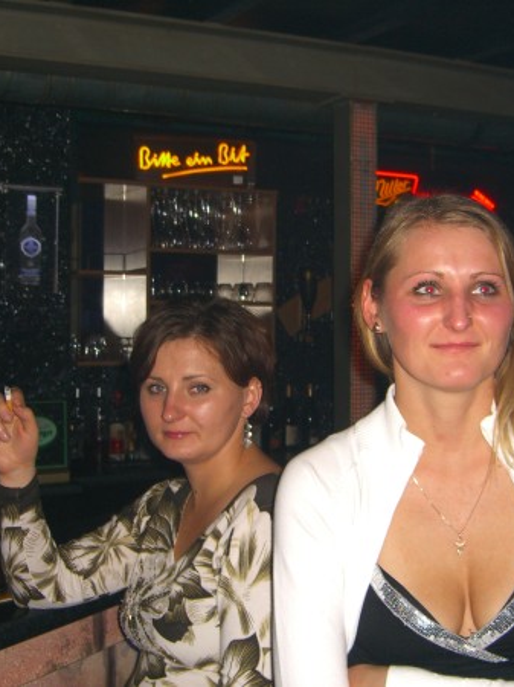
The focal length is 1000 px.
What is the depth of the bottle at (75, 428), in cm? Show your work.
Edge pixels: (76, 385), (76, 469)
Actual size ≈ 31.7 cm
Size in pixels = 469 − 385 = 84 px
Depth = focal length × actual size ÷ size in pixels = 1000 × 31.7 ÷ 84 = 377.4 cm
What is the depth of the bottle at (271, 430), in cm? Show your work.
Edge pixels: (271, 404), (272, 452)
Actual size ≈ 19.7 cm
Size in pixels = √((272 − 271)² + (452 − 404)²) = 48 px
Depth = focal length × actual size ÷ size in pixels = 1000 × 19.7 ÷ 48 = 410.4 cm
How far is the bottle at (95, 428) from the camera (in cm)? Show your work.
Edge pixels: (96, 384), (96, 472)
Actual size ≈ 33.3 cm
Size in pixels = 472 − 384 = 88 px
Depth = focal length × actual size ÷ size in pixels = 1000 × 33.3 ÷ 88 = 378.4 cm
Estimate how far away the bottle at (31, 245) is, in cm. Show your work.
Edge pixels: (31, 193), (30, 285)
Actual size ≈ 34.9 cm
Size in pixels = √((31 − 30)² + (285 − 193)²) = 92 px
Depth = focal length × actual size ÷ size in pixels = 1000 × 34.9 ÷ 92 = 379.3 cm
